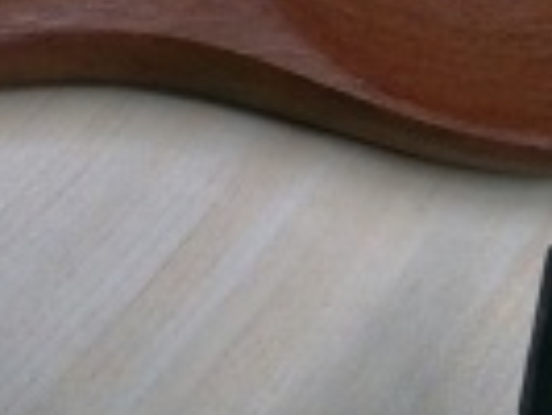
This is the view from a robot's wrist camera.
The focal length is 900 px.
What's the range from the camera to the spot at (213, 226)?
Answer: 13.1 centimetres.
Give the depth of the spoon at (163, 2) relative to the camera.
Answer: 13.2 centimetres.
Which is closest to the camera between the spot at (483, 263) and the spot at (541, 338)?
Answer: The spot at (541, 338).
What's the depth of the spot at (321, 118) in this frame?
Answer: 13.7 centimetres.
